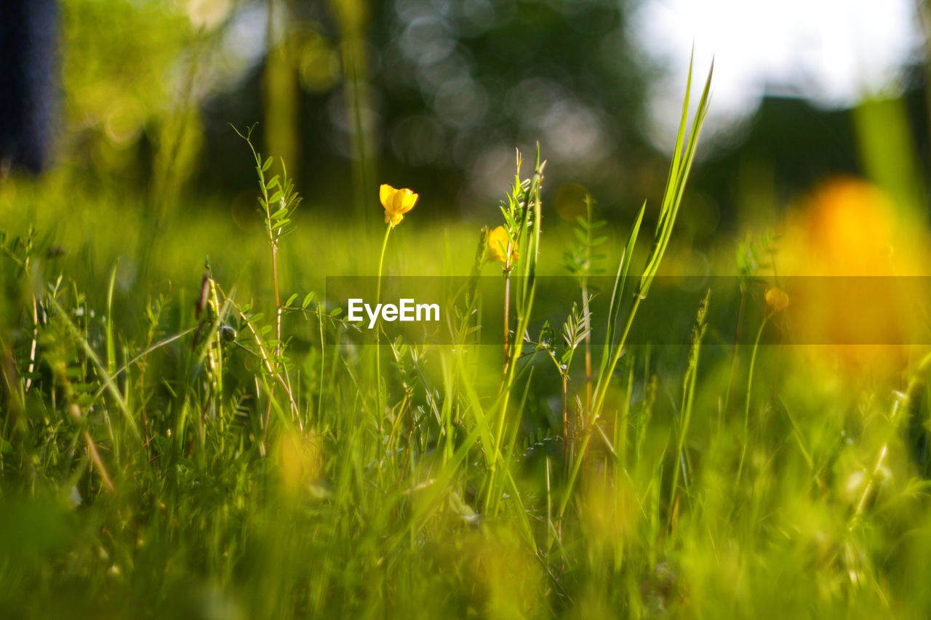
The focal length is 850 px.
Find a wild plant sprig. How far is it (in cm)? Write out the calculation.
Location: (275, 216)
Endpoints: (254, 126), (280, 354)
Apparent size = sqrt((280 - 254)^2 + (354 - 126)^2) = 229 px
Actual size ≈ 12.9 cm
Depth = focal length * actual size / apparent size = 850 * 12.9 / 229 = 47.9 cm
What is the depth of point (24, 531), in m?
0.34
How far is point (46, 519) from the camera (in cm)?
34.0
